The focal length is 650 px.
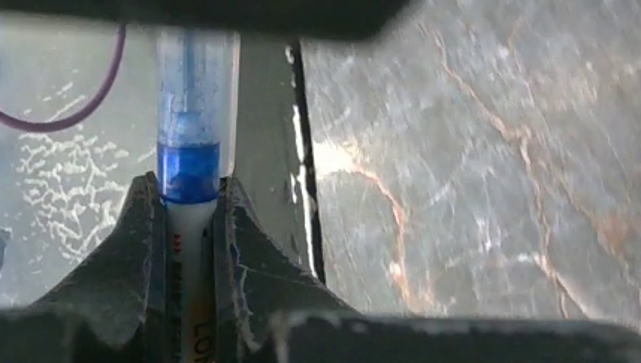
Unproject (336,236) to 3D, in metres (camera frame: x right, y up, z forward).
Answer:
(0.006, -0.027, 0.331)

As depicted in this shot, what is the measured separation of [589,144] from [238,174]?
0.194m

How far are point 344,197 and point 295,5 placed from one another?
25.2 centimetres

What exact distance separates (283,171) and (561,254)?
15.0cm

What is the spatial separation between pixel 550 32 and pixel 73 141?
0.399 metres

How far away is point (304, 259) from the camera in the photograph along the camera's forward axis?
345 millimetres

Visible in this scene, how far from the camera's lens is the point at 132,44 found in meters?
0.468

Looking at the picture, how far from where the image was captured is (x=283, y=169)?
0.358m

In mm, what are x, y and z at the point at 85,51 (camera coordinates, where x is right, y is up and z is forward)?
(-200, 111, 522)

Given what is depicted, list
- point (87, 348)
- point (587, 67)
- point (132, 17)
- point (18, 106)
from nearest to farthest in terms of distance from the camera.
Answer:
point (87, 348) < point (132, 17) < point (587, 67) < point (18, 106)

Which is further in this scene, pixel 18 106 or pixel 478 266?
pixel 18 106

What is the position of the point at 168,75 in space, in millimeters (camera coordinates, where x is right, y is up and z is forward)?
(-27, 19, 112)

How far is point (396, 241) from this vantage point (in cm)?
30.7

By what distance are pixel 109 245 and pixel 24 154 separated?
1.864 feet

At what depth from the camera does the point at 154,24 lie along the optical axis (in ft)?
0.226

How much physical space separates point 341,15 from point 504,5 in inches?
8.25

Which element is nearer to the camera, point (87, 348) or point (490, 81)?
point (87, 348)

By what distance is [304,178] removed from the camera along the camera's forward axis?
1.137 feet

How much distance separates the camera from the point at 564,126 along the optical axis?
25.8 centimetres

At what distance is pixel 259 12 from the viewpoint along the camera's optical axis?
0.249 ft

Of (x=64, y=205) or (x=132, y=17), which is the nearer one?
(x=132, y=17)

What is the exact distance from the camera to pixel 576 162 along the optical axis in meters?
0.254

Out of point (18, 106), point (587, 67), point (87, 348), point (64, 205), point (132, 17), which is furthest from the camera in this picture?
point (18, 106)
